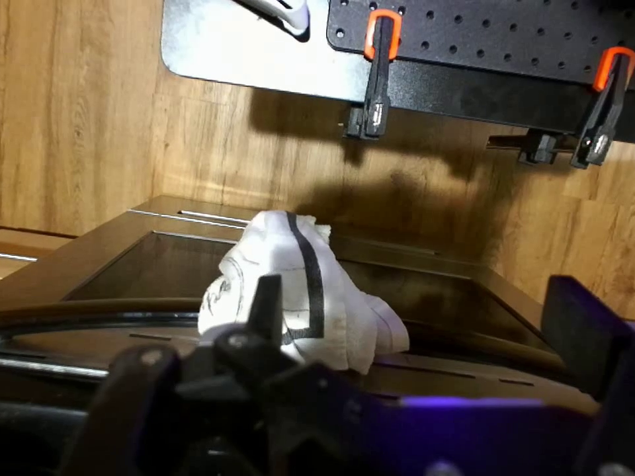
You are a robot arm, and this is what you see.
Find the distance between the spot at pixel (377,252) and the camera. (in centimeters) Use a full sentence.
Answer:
Measured from the camera, the spot at pixel (377,252) is 98.2 centimeters away.
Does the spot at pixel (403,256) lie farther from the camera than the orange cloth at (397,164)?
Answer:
This image doesn't seem to have an orange cloth in it.
